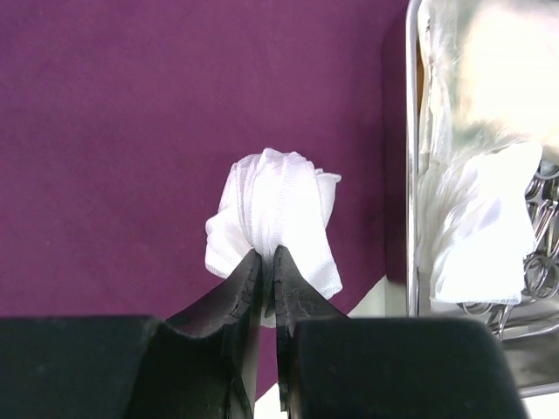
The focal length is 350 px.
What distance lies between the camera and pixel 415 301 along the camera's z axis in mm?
184

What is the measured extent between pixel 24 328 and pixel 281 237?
5.23 inches

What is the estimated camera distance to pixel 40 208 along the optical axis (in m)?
0.199

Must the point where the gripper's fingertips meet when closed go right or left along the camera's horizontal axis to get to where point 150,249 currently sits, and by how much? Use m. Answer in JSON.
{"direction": "left", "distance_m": 0.074}

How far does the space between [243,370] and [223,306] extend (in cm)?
1.6

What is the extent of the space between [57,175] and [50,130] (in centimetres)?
2.5

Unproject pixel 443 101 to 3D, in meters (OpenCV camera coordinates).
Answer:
(0.080, -0.055, 0.170)

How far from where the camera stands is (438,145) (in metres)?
0.171

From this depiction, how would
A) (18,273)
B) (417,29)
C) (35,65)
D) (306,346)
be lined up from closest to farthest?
(306,346), (417,29), (35,65), (18,273)

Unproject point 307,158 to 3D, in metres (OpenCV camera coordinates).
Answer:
(0.015, -0.032, 0.206)

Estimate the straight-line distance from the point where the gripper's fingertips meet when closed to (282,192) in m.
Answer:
0.032

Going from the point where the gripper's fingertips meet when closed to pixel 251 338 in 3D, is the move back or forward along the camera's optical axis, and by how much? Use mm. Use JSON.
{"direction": "back", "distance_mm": 45}

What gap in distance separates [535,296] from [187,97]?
0.264 metres

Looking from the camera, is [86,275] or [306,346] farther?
[86,275]

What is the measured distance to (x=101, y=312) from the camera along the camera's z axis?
0.215m

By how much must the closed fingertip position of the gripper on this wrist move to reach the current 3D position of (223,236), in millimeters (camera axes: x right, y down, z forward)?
(-27, -6, 40)

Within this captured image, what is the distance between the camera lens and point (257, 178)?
16.3cm

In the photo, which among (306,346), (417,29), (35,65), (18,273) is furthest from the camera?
(18,273)

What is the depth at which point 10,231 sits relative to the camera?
0.200 metres

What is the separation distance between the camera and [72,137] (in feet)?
0.631

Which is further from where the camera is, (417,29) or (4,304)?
(4,304)

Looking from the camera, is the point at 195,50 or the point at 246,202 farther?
the point at 195,50

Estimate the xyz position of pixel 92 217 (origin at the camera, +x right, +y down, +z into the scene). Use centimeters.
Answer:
(-11.2, 0.3, 20.2)

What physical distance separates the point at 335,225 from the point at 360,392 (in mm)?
189

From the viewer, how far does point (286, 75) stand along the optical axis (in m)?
0.196

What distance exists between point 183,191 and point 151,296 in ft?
0.230

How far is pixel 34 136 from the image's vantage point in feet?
0.625
